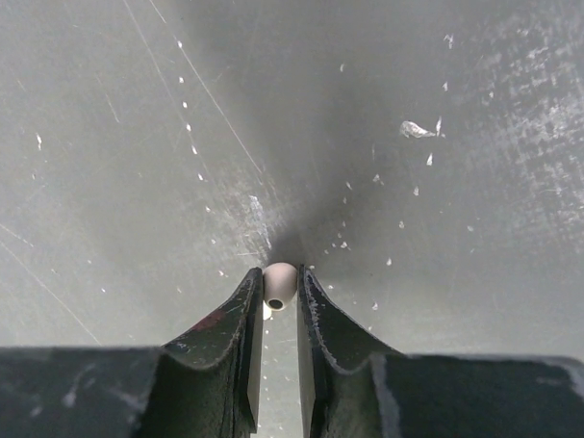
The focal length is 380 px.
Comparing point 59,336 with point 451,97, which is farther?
point 59,336

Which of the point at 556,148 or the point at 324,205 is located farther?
the point at 324,205

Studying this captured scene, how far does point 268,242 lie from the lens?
6.04 inches

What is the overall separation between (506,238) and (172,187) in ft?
0.417

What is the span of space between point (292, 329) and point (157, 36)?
0.421 feet

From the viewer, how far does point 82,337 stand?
0.700 feet

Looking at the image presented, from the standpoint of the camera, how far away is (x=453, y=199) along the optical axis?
0.414 feet

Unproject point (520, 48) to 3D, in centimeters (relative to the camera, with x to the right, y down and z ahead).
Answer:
(6.4, -4.8, 10.6)

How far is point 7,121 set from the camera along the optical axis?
0.557 ft

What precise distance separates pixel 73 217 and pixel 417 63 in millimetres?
164

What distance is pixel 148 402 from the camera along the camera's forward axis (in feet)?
0.101

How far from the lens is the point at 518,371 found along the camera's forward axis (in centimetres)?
3.3

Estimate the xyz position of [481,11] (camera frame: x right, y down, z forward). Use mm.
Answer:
(53, -58, 105)

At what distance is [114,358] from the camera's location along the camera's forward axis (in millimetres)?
33

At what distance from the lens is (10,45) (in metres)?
0.154

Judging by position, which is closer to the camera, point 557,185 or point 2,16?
point 557,185

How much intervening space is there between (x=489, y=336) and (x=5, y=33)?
0.226 meters

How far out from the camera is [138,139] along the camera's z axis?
153 millimetres

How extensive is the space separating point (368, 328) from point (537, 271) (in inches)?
2.56

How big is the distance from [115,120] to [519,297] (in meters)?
0.168

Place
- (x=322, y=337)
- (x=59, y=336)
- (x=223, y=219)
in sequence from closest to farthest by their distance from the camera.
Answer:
(x=322, y=337), (x=223, y=219), (x=59, y=336)

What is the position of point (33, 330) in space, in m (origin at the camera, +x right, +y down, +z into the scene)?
(-0.157, 0.068, 0.225)

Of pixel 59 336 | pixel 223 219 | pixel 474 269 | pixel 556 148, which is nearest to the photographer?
pixel 556 148
